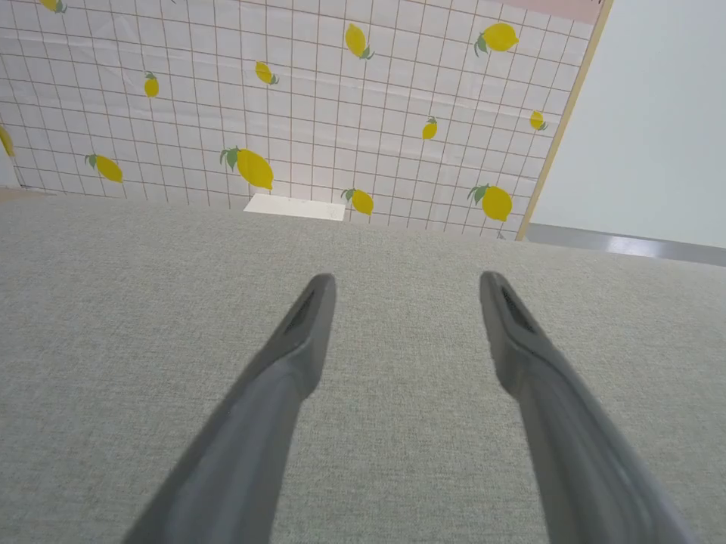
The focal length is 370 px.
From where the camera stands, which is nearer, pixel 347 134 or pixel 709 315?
pixel 709 315

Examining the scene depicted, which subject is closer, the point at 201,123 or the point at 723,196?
the point at 201,123

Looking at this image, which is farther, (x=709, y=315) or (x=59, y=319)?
(x=709, y=315)

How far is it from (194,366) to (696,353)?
37.9cm

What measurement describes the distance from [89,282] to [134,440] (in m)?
0.15

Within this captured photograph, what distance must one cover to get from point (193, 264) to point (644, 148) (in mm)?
1202

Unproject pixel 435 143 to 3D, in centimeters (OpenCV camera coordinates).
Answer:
(16.8, -30.0, 83.2)

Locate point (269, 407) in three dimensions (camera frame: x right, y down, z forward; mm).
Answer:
(-18, 26, 73)

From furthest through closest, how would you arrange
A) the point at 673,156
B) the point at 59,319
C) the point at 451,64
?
the point at 673,156
the point at 451,64
the point at 59,319

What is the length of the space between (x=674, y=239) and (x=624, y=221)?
21.9cm

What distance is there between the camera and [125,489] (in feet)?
0.56

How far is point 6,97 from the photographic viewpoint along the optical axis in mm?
818

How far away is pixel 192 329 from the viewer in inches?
9.89

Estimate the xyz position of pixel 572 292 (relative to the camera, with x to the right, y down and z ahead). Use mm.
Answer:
(198, 20, 333)

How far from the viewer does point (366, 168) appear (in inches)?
34.50

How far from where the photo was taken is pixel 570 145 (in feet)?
3.20

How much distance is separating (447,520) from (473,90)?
0.81 meters

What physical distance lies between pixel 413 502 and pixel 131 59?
0.95m

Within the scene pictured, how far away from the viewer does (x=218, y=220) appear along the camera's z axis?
385 mm

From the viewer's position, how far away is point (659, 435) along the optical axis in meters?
0.21

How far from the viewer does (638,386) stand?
24.4 centimetres

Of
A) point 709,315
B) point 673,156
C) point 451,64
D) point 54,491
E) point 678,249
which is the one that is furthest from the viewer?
point 678,249

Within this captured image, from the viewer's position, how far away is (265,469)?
67mm
